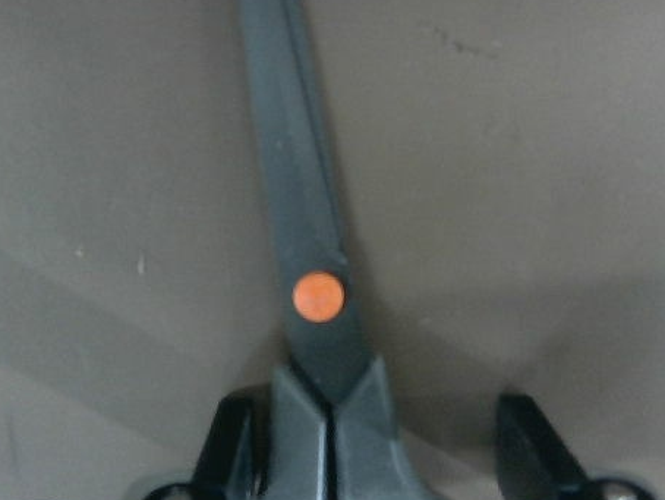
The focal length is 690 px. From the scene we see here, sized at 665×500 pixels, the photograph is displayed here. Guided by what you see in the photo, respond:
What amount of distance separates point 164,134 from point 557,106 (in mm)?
81

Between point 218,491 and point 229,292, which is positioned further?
point 229,292

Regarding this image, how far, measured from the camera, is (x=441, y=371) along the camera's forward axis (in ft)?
0.51

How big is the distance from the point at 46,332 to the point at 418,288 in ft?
0.27

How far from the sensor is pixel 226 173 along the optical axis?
143 millimetres

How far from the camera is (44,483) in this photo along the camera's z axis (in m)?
0.16

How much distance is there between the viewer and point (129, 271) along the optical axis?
0.486ft

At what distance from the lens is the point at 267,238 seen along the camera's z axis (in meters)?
0.15

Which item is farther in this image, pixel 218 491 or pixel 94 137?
pixel 94 137

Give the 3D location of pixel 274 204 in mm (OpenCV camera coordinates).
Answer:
(-12, -10, 143)

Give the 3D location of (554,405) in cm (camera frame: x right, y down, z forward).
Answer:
(5.0, 3.5, 15.6)

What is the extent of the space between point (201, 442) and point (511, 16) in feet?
0.37

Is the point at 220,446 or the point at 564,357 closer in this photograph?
the point at 220,446

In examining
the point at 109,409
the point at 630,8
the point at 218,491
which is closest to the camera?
the point at 218,491

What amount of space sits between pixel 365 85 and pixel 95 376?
0.09 m

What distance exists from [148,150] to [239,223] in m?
0.02

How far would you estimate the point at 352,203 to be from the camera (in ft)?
0.47

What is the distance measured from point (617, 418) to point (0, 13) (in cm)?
15.8

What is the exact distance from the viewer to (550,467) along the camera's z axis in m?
0.12

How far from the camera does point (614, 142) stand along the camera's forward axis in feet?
0.46

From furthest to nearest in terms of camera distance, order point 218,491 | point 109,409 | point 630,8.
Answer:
point 109,409, point 630,8, point 218,491

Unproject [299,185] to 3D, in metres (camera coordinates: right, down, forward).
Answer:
(-0.007, -0.013, 0.142)

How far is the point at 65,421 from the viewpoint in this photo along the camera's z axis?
0.16 metres
